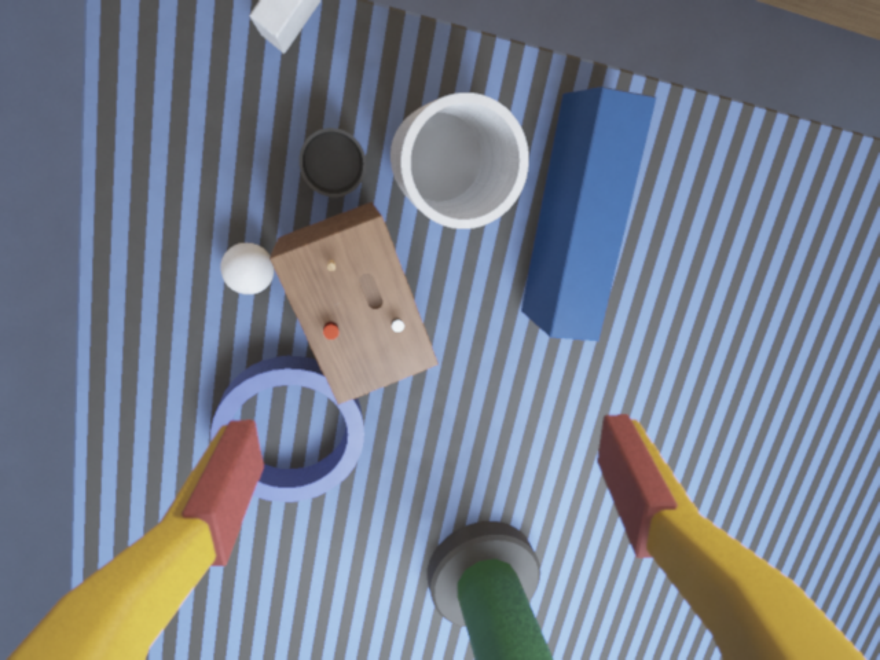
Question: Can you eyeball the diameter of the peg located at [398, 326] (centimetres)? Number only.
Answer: 0.6

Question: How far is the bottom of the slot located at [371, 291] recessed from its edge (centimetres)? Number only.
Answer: 0.4

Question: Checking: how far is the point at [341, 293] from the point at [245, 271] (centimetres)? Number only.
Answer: 6.5

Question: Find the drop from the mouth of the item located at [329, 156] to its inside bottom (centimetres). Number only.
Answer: 2.1

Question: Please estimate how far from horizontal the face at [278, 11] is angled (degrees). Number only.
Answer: 0

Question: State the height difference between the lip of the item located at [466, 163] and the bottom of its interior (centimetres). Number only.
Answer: 7.1

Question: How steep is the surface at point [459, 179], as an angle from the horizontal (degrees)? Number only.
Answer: 0

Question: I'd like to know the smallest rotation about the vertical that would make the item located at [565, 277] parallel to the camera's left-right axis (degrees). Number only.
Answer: 82

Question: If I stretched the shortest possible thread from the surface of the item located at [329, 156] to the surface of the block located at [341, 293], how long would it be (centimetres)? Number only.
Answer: 1.2

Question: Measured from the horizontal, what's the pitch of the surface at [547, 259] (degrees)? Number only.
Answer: 90

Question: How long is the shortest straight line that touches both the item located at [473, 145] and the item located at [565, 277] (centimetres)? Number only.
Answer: 4.0

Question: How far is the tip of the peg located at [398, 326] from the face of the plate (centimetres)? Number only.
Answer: 0.7

